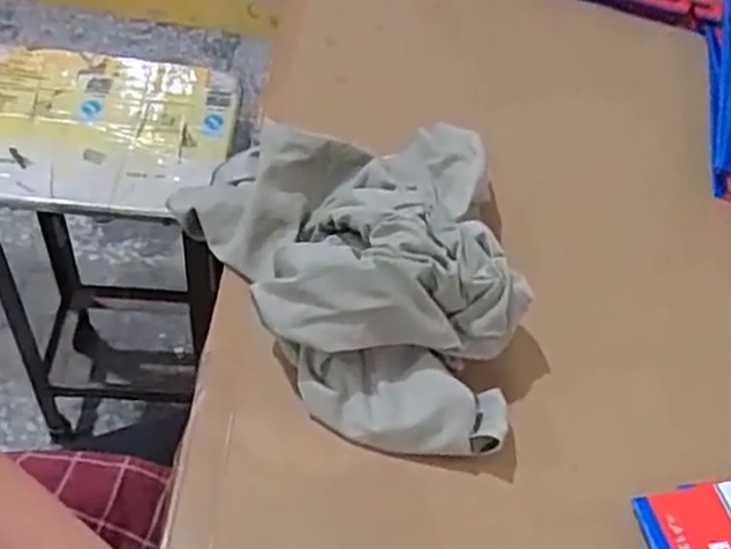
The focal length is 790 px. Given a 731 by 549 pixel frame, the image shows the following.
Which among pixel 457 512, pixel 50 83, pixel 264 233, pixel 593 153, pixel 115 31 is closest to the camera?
pixel 457 512

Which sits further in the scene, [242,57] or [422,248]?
[242,57]

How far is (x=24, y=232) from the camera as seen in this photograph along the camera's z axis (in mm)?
1394

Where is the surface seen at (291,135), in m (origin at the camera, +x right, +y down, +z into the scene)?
(-0.052, -0.097, 0.553)

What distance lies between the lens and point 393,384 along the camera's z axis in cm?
47.8

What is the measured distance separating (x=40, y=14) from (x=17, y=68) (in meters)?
1.005

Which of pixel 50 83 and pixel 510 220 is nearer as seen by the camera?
pixel 510 220

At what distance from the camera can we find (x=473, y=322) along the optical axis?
481 millimetres

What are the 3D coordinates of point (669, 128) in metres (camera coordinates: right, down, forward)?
(0.251, -0.121, 0.664)

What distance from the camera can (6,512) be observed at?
344mm

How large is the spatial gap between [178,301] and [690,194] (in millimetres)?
783

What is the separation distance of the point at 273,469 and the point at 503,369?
0.161m

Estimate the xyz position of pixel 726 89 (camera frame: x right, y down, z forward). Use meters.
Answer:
(0.325, -0.167, 0.724)

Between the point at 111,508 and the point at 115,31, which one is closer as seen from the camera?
the point at 111,508

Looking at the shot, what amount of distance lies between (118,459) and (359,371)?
6.48 inches

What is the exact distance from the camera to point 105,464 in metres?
0.494

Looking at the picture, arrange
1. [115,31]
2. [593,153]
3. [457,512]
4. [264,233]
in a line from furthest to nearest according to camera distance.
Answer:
[115,31] > [593,153] > [264,233] > [457,512]

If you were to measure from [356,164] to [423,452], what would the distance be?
21.9 cm

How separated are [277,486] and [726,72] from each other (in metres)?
0.573

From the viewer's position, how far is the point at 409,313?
0.448 meters

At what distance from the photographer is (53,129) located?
0.819 meters

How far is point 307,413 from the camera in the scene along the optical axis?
1.588 feet

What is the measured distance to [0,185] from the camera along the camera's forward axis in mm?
757
